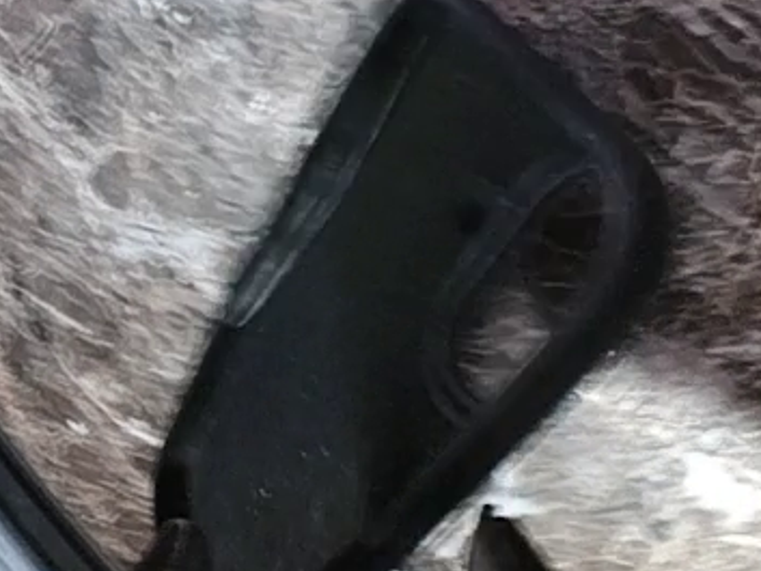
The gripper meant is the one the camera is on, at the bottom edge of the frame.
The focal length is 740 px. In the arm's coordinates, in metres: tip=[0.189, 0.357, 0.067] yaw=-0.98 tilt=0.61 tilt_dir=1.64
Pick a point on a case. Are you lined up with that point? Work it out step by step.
Case: at (402, 350)
Going straight down, the gripper lands at: (474, 414)
Gap right in the image ≈ -0.016 m
Gap up in the image ≈ 0.011 m
Image right, in the arm's axes = (cos(yaw), sin(yaw)) = (cos(-0.98), sin(-0.98)) = (0.557, -0.830)
Image up, in the arm's axes = (-sin(yaw), cos(yaw)) = (0.830, 0.557)
Move = gap right * image right + gap up * image up = -0.016 * (0.557, -0.830) + 0.011 * (0.830, 0.557) = (0.000, 0.019) m
New position = tip + move = (0.189, 0.357) + (0.000, 0.019) = (0.189, 0.376) m
Distance to move = sqrt(0.000^2 + 0.019^2) = 0.019 m
Lined up (within 0.02 m)? 0.019 < 0.02, so yes
